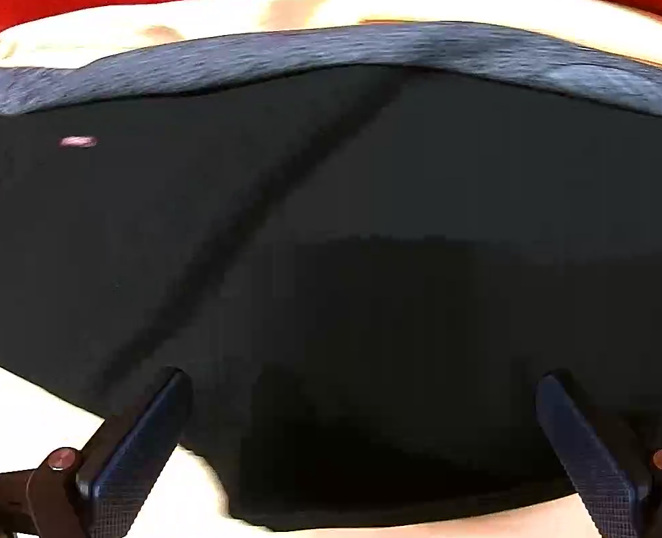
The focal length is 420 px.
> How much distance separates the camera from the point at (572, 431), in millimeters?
About 83 millimeters from the camera.
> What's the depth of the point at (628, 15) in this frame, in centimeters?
Somewhere near 16.2 centimeters.
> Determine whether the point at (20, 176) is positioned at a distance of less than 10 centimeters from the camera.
nope
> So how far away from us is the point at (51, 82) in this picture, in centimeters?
The depth is 22.4 centimeters.
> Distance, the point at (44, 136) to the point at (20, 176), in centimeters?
I get 3.3 centimeters.
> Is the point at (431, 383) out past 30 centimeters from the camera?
nope
